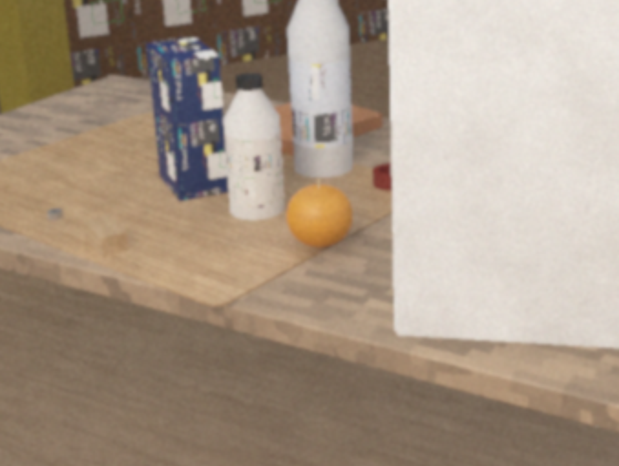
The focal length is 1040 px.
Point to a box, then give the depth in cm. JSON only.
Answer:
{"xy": [188, 117], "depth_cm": 125.8}

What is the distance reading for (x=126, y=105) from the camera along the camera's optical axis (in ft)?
5.488

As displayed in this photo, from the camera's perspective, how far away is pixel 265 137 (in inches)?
47.13

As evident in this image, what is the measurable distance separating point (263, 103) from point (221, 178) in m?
0.144

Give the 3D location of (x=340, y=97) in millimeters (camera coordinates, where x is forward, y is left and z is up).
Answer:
(1311, -38, 170)

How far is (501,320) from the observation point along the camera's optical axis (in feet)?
3.115

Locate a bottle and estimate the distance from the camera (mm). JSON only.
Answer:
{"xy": [252, 152], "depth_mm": 1200}

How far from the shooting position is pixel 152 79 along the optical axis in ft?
4.292

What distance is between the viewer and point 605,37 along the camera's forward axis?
0.821 m

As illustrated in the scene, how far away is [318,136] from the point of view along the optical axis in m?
1.323

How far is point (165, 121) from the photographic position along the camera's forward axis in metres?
1.285

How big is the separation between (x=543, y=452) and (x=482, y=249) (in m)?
0.969

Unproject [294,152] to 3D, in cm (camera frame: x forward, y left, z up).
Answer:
(136.1, 1.9, 10.4)

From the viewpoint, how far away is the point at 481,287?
941 millimetres
